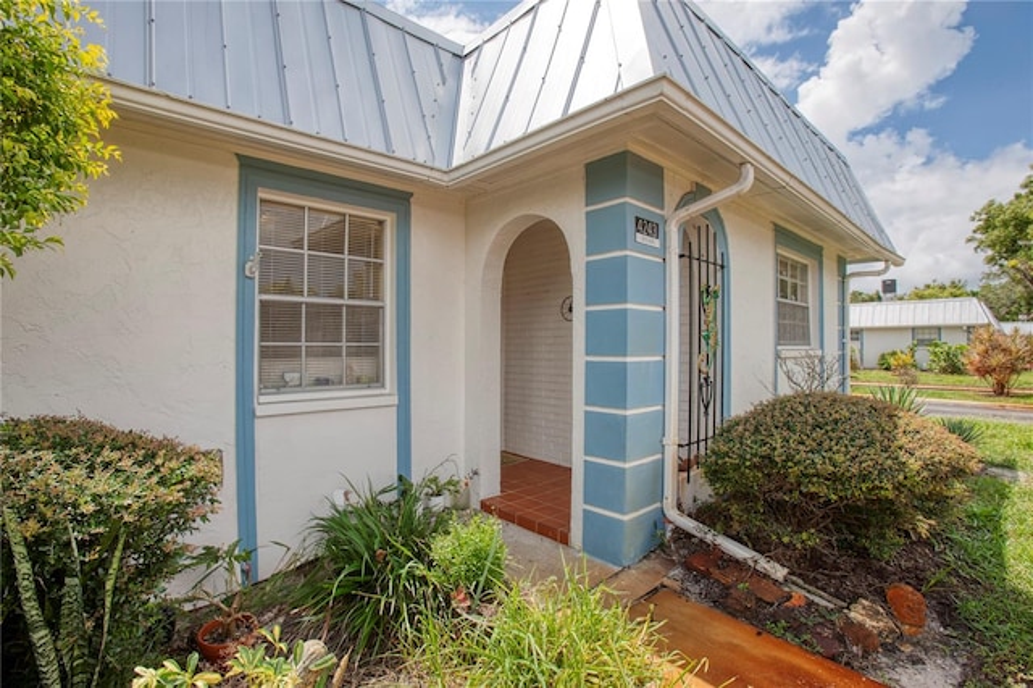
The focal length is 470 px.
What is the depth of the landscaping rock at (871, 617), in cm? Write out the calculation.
Opposite edges: (851, 604), (898, 636)
True size ≈ 36.3 cm
Apparent size = √((898 − 851)² + (636 − 604)²) = 57 px
Depth = focal length × true size ÷ apparent size = 470 × 36.3 ÷ 57 = 299.3 cm
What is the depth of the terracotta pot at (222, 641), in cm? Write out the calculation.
Opposite edges: (200, 655), (252, 614)
True size ≈ 35.7 cm
Apparent size = √((252 − 200)² + (655 − 614)²) = 66 px
Depth = focal length × true size ÷ apparent size = 470 × 35.7 ÷ 66 = 254.2 cm
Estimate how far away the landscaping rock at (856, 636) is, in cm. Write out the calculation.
Opposite edges: (838, 619), (877, 651)
True size ≈ 30.5 cm
Apparent size = √((877 − 838)² + (651 − 619)²) = 50 px
Depth = focal length × true size ÷ apparent size = 470 × 30.5 ÷ 50 = 286.7 cm
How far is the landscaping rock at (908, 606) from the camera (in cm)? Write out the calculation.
Opposite edges: (892, 583), (918, 634)
True size ≈ 37.3 cm
Apparent size = √((918 − 892)² + (634 − 583)²) = 57 px
Depth = focal length × true size ÷ apparent size = 470 × 37.3 ÷ 57 = 307.6 cm
